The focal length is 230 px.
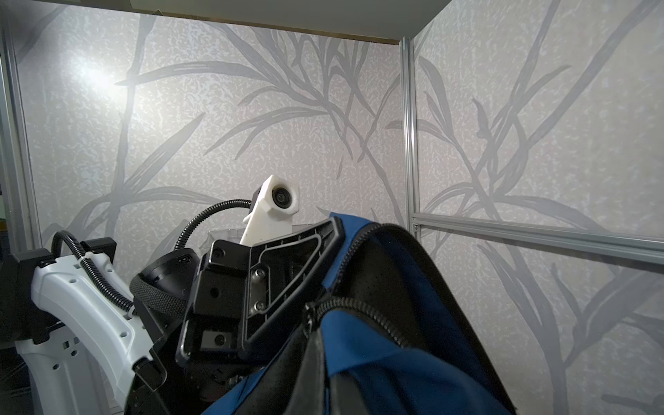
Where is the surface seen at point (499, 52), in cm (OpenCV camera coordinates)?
(39.0, -32.4, 51.4)

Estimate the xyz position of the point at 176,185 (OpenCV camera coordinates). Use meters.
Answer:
(-0.393, -0.060, 0.623)

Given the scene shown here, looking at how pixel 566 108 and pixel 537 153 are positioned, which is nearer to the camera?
pixel 566 108

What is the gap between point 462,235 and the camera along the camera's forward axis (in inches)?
25.31

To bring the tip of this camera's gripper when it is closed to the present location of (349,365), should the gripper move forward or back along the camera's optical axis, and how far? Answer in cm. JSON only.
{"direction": "back", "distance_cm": 2.7}

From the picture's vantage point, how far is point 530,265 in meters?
0.489

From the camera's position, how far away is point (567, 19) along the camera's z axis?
0.405 m

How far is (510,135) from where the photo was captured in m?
0.507

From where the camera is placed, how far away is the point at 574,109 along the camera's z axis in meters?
0.406

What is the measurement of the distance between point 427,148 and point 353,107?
0.267 m

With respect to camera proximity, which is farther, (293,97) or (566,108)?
(293,97)

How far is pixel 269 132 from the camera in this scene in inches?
26.91

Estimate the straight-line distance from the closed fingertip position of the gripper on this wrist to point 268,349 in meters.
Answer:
0.052

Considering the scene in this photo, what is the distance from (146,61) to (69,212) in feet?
1.300

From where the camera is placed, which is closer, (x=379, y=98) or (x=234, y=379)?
(x=234, y=379)

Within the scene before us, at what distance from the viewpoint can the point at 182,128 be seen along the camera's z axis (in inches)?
24.46

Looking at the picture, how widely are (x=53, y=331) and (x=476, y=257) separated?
2.620 feet

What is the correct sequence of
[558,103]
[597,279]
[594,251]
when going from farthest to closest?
[558,103]
[597,279]
[594,251]

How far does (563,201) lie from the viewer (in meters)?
0.430

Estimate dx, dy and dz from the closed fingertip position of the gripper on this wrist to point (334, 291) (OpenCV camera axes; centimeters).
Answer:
(0.6, -1.4, 1.6)

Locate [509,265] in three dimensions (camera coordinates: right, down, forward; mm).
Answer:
(424, 118, 529)

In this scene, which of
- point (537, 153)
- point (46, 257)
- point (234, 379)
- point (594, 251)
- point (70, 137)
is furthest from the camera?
point (70, 137)

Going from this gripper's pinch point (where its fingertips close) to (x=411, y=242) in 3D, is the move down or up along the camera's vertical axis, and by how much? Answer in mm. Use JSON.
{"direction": "up", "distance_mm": 34}

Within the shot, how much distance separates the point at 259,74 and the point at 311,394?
75.3 cm

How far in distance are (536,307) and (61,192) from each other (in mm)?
1098

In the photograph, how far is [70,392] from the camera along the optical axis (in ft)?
0.967

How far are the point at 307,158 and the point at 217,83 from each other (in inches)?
12.19
